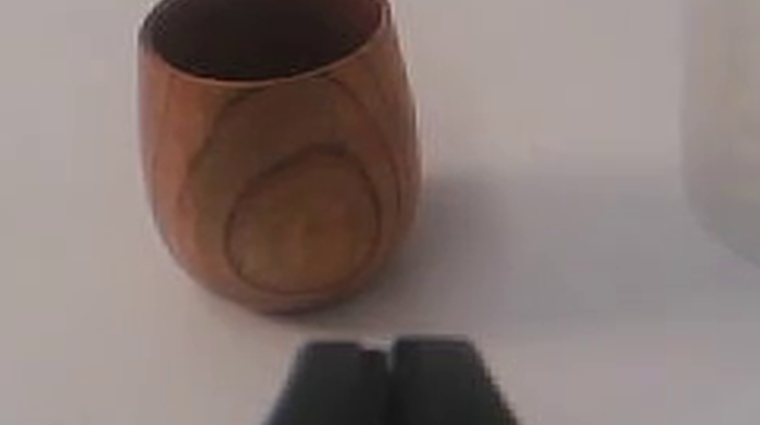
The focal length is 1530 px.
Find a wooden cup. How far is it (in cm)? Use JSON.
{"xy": [273, 82], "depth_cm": 36.9}
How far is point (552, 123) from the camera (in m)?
0.48
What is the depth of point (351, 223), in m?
0.39
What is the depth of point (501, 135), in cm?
47.7
